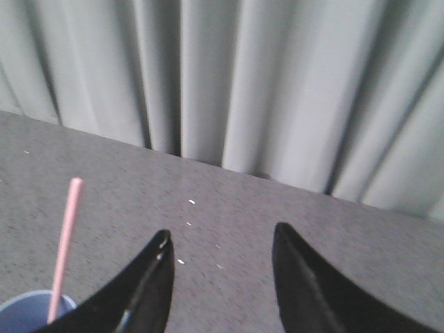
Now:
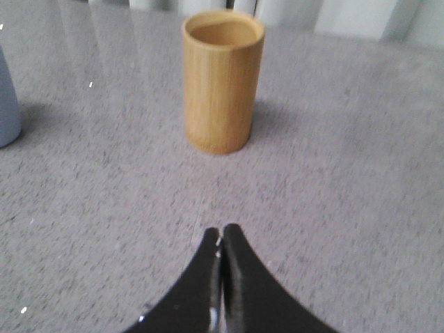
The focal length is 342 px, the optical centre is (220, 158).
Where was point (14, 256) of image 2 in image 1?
out of view
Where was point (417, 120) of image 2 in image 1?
out of view
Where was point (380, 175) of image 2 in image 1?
out of view
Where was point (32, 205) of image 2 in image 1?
out of view
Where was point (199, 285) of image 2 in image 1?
on the gripper
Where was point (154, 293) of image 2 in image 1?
out of view
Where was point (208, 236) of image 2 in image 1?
on the gripper
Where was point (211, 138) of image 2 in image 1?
out of view
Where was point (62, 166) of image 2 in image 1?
out of view
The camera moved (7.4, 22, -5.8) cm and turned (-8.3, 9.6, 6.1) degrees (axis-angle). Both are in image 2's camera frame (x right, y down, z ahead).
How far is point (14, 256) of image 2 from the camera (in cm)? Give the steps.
Match in image 1: out of view, so can't triangulate
Estimated depth: about 28.7 cm
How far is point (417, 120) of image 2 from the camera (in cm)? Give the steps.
Match in image 1: out of view, so can't triangulate
Estimated depth: about 46.5 cm
